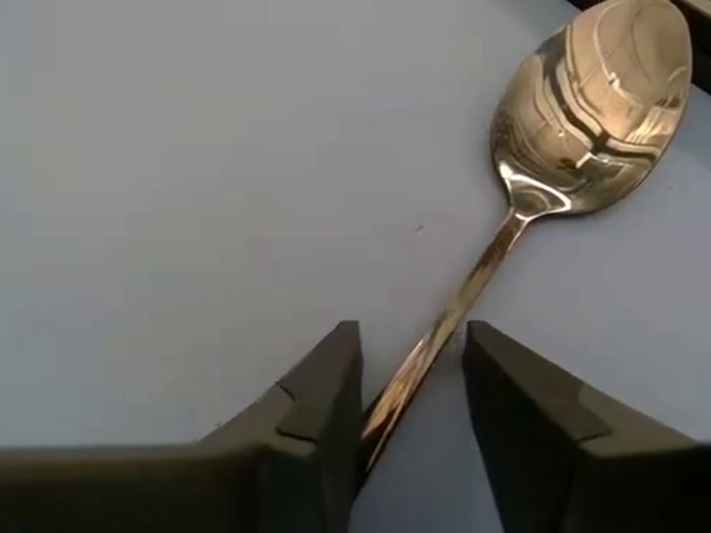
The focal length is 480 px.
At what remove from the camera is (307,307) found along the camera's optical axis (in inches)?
4.37

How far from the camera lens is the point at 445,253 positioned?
0.384ft

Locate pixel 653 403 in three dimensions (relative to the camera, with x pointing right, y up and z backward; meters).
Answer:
(0.064, -0.029, -0.102)

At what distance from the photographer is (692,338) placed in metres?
0.108

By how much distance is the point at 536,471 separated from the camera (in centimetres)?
7.1

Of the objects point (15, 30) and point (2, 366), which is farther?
point (15, 30)

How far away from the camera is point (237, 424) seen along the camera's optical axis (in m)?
0.063

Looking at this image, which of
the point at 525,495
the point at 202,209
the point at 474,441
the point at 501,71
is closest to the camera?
the point at 525,495

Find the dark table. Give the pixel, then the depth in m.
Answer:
[110,163], 0.128 m

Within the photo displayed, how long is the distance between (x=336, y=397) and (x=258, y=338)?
4.2cm

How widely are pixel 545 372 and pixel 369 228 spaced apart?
56 mm

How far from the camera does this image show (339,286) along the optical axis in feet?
0.371

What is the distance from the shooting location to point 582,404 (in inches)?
2.65

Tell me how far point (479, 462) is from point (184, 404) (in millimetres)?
62

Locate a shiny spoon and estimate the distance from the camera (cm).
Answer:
(585, 111), 11.7 cm

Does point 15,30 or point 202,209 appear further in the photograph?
point 15,30

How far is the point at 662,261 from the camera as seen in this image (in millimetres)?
116

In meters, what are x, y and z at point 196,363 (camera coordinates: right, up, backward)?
(-0.035, -0.021, -0.105)

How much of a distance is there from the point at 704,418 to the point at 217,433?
100 millimetres
